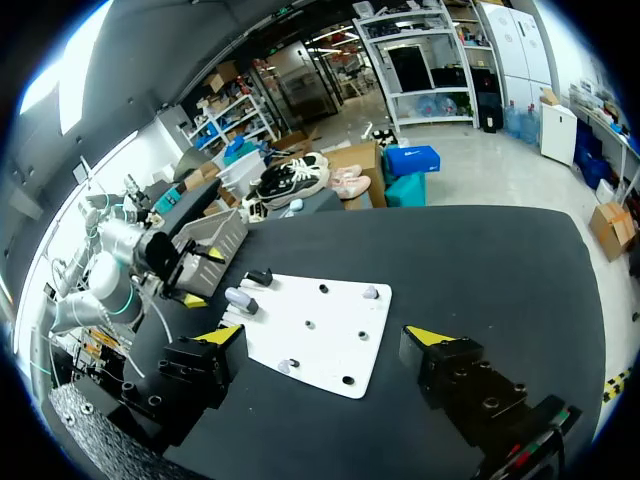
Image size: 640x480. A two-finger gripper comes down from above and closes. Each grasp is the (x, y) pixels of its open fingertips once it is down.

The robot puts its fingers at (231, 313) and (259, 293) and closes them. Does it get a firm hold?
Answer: Yes

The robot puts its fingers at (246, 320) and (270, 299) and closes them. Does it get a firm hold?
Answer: No

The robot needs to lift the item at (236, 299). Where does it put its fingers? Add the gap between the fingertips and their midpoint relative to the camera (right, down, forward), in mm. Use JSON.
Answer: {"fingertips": [[238, 315], [251, 292]], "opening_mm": 47, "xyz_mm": [-139, 92, 343]}

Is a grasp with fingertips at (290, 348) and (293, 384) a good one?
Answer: Yes

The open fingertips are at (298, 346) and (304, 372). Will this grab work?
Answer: No

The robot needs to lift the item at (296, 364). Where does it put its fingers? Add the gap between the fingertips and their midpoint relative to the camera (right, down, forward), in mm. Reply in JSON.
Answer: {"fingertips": [[288, 354], [290, 380]], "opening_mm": 39, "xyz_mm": [-47, 157, 252]}

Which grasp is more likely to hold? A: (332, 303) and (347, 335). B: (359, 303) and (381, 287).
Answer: B

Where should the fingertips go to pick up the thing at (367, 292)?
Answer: [[350, 308], [392, 284]]

